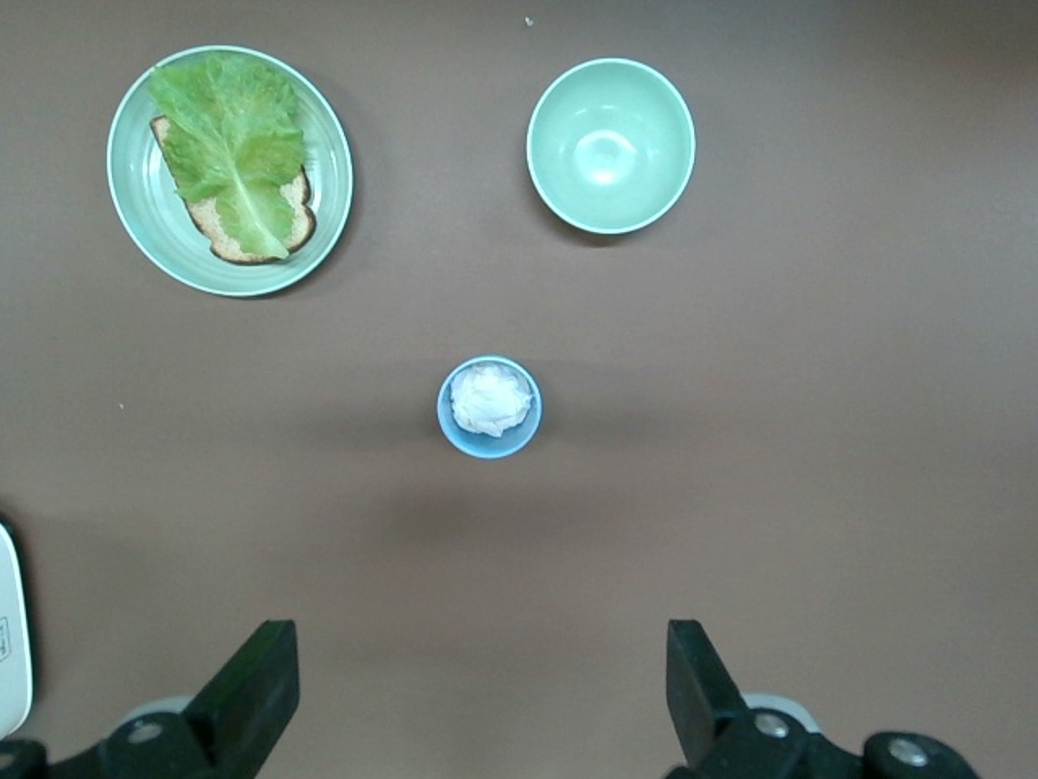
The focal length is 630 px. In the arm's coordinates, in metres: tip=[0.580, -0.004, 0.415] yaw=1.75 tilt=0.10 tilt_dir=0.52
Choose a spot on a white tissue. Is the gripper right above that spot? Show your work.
White tissue: at (492, 396)
Where the gripper would land: (495, 392)
Error right in the picture ≈ -0.004 m
Error up in the picture ≈ -0.003 m
Picture right, in the arm's axes = (cos(yaw), sin(yaw)) = (cos(1.75), sin(1.75)) = (-0.178, 0.984)
Picture up, in the arm's axes = (-sin(yaw), cos(yaw)) = (-0.984, -0.178)
Move = error right · picture right + error up · picture up = -0.004 · (-0.178, 0.984) + (-0.003) · (-0.984, -0.178) = (0.004, -0.003) m
New position = tip + move = (0.580, -0.004) + (0.004, -0.003) = (0.584, -0.007) m
Length of the move = √(0.004² + (-0.003)²) = 0.005 m
Lined up (within 0.02 m)? 0.005 < 0.02, so yes
